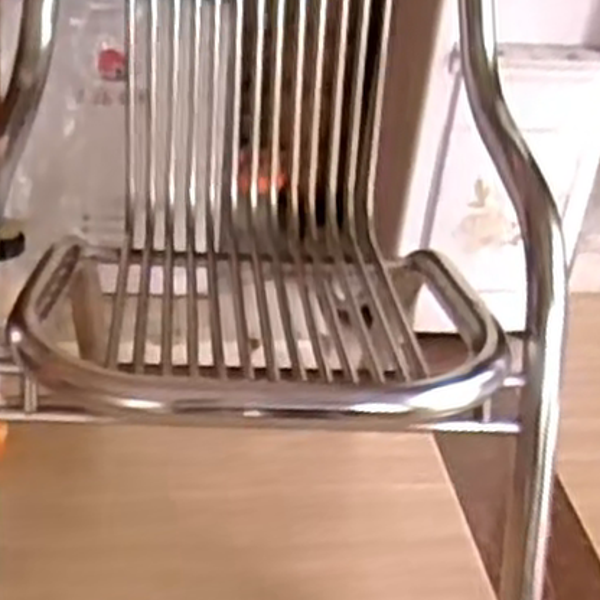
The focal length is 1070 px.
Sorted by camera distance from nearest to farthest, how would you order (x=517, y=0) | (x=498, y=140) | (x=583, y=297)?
(x=498, y=140) < (x=517, y=0) < (x=583, y=297)

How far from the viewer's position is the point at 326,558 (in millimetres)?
1374

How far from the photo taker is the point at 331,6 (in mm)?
1216

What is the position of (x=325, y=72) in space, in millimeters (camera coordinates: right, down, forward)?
(28, -260, 1227)

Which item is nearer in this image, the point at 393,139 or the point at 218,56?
the point at 218,56

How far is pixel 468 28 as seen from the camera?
3.832ft

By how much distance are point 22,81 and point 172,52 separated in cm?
19.0

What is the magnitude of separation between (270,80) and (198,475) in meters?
0.568

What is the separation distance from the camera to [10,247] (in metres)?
1.508

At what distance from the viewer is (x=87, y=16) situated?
59.76 inches

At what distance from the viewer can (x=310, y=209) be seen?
48.98 inches

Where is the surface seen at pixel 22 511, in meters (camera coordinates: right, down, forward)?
(-0.367, 0.279, 1.394)

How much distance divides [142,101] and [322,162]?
0.218 metres

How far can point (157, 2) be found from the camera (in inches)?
47.21

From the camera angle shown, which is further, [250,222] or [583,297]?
[583,297]

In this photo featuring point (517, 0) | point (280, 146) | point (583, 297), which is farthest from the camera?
point (583, 297)

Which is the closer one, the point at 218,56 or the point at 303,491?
the point at 218,56

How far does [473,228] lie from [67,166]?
0.598 m

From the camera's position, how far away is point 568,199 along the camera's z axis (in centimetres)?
156.7

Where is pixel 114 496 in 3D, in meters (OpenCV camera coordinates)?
(-0.252, 0.268, 1.438)

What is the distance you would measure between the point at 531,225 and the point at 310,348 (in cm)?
59.6

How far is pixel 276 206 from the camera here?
4.073 ft

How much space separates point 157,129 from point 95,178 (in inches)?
13.47
